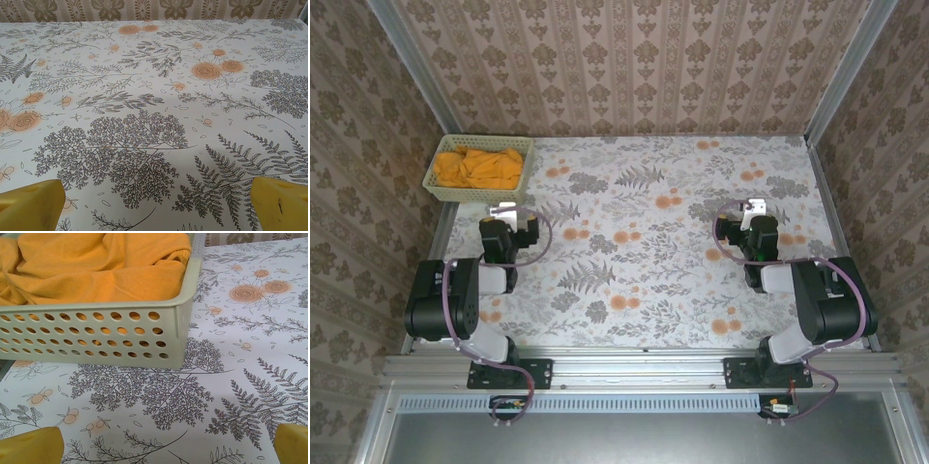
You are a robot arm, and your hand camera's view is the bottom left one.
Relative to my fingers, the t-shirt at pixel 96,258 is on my left.
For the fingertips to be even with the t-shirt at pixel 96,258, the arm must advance 144 millimeters.
